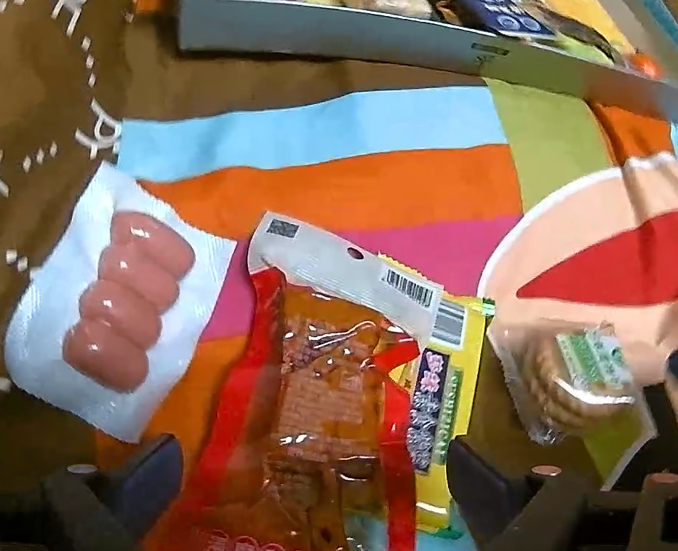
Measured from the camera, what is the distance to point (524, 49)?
0.279 m

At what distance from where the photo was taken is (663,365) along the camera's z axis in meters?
0.256

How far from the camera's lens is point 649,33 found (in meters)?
0.362

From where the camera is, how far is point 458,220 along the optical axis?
25.7cm

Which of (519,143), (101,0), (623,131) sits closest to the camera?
(101,0)

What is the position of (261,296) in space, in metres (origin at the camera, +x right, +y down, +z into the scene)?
(-0.029, 0.008, 0.203)

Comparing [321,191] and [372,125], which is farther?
[372,125]

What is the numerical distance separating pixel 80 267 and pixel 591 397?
204mm

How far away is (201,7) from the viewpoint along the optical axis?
0.243m

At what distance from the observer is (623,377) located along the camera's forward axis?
21.2 centimetres

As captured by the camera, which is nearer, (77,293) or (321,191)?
(77,293)

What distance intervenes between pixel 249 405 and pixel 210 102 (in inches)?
6.63

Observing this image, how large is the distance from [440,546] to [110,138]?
0.749 ft

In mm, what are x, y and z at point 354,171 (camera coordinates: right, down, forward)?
(8, -49, 254)

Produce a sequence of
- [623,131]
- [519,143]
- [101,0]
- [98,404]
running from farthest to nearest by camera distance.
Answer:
[623,131] → [519,143] → [101,0] → [98,404]

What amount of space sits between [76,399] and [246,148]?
0.142 metres

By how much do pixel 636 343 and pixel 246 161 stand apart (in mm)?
222

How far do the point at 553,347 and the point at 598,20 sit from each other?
33.3cm

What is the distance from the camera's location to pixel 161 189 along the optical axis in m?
0.228

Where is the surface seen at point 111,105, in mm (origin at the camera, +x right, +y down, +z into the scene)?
(-110, -85, 243)

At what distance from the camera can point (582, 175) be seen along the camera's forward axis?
0.938 feet

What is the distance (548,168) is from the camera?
11.04 inches

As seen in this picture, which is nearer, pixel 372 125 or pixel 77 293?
pixel 77 293
